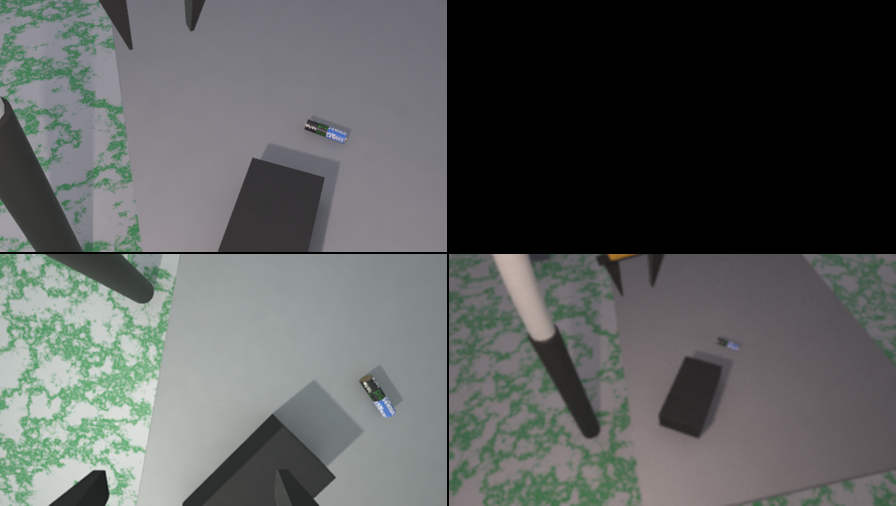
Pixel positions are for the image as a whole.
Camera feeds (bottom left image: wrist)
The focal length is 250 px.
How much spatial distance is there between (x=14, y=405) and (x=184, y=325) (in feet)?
3.223

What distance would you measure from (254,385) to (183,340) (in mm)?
117

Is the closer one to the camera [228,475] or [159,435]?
[228,475]

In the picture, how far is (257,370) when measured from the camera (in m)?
0.351

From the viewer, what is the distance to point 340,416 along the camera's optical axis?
36.9 cm

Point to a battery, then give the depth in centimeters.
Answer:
(377, 396), 34.9 centimeters

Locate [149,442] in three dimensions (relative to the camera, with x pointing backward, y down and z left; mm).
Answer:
(-359, 90, 106)

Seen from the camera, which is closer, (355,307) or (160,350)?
(355,307)

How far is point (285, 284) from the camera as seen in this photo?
335mm

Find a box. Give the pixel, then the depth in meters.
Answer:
[259, 468], 0.315 meters

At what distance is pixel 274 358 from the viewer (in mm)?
350

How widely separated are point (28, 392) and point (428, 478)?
1205 mm

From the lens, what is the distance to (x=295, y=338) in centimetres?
34.7

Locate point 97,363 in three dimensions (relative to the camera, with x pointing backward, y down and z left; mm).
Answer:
(-948, -62, 477)

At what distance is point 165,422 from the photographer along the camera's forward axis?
1.167 feet

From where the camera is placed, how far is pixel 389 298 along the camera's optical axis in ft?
1.135

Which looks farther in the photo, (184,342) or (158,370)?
(158,370)

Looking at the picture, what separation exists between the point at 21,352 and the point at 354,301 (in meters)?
1.095

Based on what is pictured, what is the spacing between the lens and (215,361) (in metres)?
0.346
